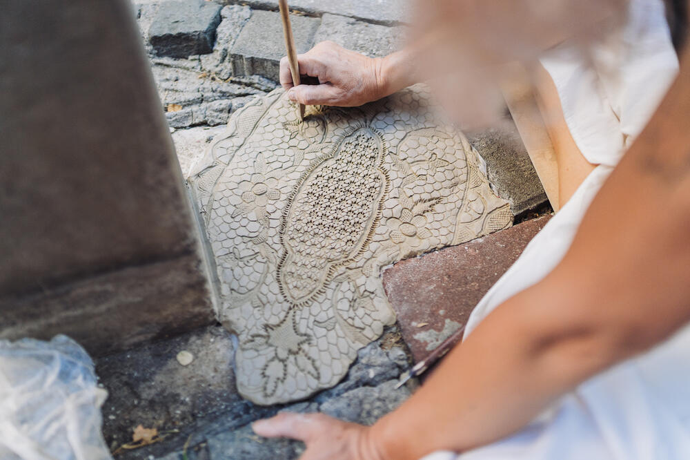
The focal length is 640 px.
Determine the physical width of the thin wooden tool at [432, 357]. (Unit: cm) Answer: Best guess: 0.9 cm.
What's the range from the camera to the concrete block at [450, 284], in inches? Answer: The concrete block at [450, 284] sits about 27.2 in away.
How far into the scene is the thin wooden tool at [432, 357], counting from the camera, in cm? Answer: Around 63.9 cm.
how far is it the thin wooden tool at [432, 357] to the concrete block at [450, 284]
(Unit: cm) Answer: About 9.0 cm apart.
